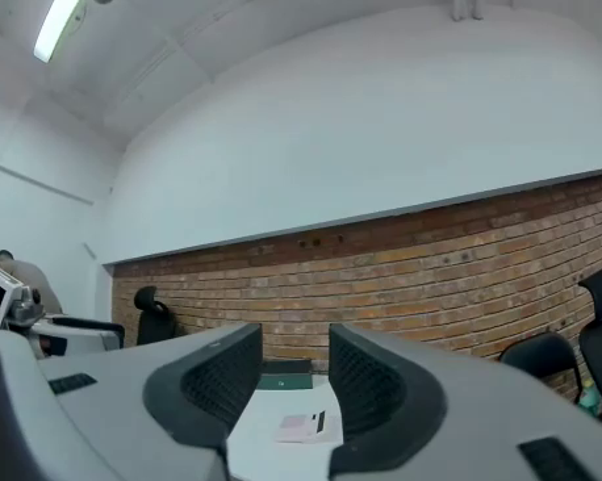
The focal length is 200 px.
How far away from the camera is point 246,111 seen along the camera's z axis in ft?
3.978

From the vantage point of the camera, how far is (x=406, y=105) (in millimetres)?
793

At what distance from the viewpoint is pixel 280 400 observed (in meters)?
0.639

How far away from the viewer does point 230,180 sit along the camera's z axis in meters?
1.105

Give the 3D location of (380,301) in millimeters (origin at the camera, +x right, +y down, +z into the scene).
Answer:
(349, 272, 833)

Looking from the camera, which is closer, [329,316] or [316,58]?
[329,316]

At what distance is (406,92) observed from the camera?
80.3 centimetres

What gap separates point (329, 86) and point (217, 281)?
1.384 m

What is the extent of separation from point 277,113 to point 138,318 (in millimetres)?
2052

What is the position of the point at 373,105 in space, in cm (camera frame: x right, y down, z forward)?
(37.9, -68.7, 86.0)

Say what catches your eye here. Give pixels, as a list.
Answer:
- calculator [308, 426]

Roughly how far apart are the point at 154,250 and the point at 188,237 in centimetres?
41.9

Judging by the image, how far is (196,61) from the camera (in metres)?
1.361

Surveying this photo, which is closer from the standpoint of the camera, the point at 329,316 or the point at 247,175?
the point at 329,316

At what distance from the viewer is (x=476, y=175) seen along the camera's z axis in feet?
2.091

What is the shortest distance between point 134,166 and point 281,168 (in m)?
2.093

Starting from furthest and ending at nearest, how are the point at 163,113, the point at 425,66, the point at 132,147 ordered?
the point at 132,147 → the point at 163,113 → the point at 425,66

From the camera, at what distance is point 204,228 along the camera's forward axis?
3.647 feet
